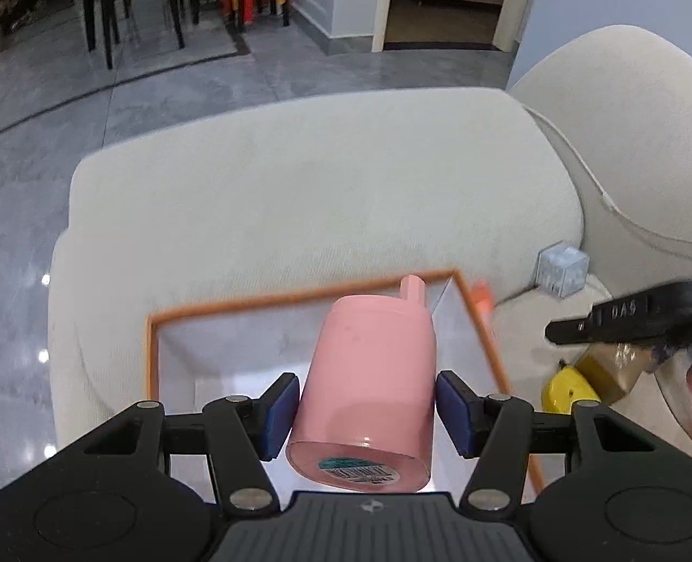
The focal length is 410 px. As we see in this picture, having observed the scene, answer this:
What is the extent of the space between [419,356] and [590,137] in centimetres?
44.6

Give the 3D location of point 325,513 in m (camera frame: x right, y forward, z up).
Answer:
(-0.004, 0.058, -0.037)

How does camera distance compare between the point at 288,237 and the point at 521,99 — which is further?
the point at 521,99

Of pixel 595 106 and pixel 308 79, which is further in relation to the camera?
pixel 308 79

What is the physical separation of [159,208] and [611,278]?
51.6 cm

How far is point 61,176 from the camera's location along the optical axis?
1.053 meters

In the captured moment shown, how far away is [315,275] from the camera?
35.8 cm

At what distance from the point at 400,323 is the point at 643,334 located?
0.505 feet

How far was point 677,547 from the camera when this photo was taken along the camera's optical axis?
0.117 feet

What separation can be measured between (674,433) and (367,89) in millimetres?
1388

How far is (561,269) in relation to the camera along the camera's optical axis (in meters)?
0.408

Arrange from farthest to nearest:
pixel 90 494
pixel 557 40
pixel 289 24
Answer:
pixel 289 24, pixel 557 40, pixel 90 494

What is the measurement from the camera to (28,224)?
0.935 m

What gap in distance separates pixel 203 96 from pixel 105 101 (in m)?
0.452

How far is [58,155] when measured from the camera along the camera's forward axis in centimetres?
111.6

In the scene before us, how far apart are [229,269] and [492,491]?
31.1 cm

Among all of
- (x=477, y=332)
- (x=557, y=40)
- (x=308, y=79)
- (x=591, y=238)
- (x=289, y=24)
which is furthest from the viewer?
(x=289, y=24)

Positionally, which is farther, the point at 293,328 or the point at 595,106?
the point at 595,106

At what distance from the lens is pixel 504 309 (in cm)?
42.7

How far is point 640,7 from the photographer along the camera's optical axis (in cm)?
42.3

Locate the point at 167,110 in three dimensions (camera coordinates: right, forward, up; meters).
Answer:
(-0.636, 1.247, 0.595)

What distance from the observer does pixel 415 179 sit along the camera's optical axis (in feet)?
1.321

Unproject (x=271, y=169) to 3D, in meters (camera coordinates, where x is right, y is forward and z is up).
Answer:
(-0.072, 0.380, 0.107)
